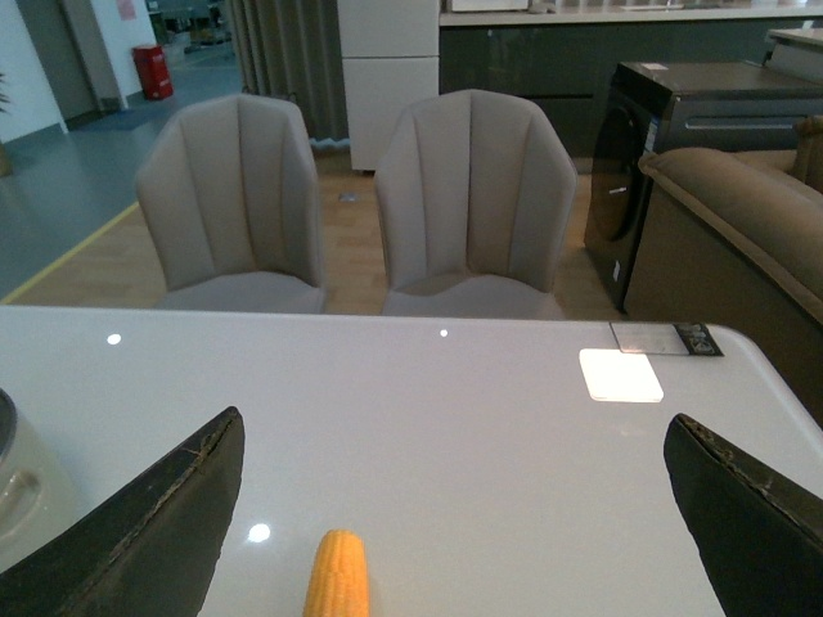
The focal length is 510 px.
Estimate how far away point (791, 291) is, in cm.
106.1
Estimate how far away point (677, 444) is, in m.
0.097
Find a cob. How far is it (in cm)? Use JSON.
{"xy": [337, 571], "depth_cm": 38.1}
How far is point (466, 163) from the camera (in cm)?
121.0
